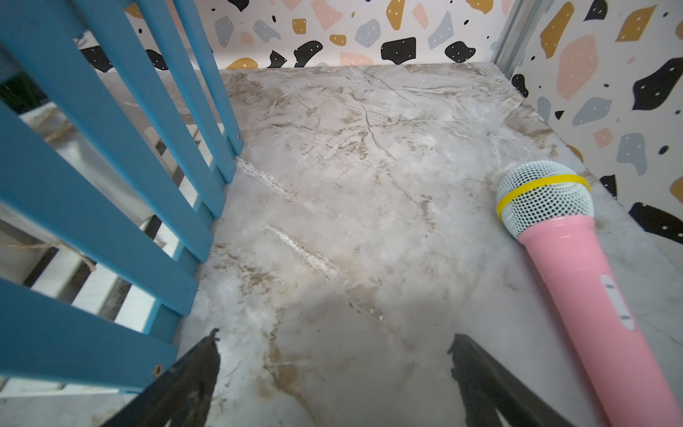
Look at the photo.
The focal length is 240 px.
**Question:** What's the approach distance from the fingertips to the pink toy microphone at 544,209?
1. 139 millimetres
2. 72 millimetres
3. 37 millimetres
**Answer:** 2

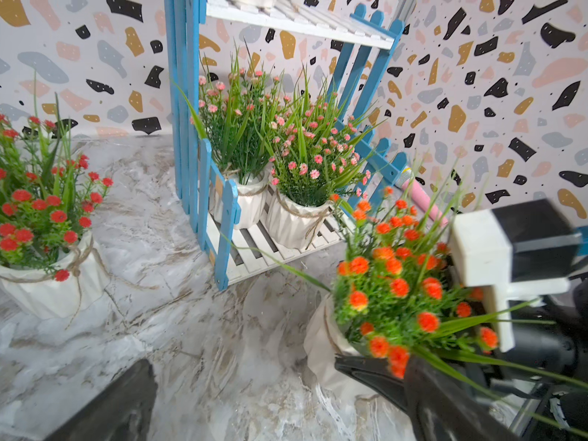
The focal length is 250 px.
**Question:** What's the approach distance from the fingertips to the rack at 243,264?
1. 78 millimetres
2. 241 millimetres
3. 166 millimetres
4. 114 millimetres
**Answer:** 2

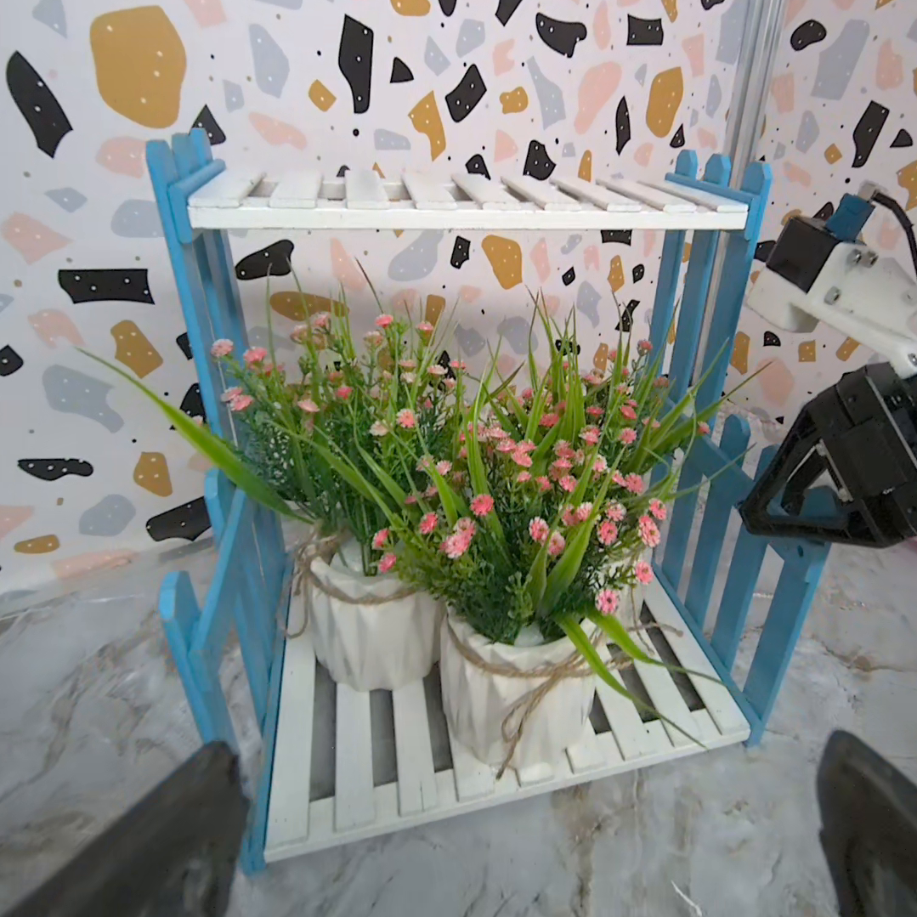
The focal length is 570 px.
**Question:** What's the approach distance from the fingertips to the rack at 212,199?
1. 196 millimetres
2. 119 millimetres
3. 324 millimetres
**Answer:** 1

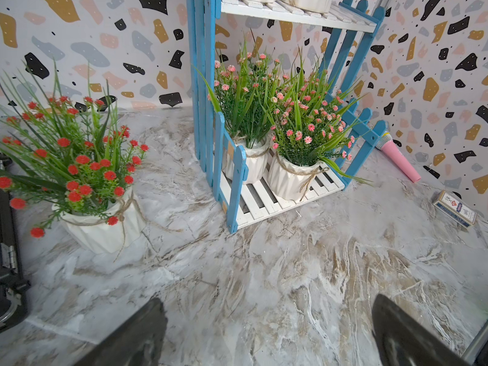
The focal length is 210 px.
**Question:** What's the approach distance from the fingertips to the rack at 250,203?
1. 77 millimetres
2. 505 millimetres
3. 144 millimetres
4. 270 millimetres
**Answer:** 4

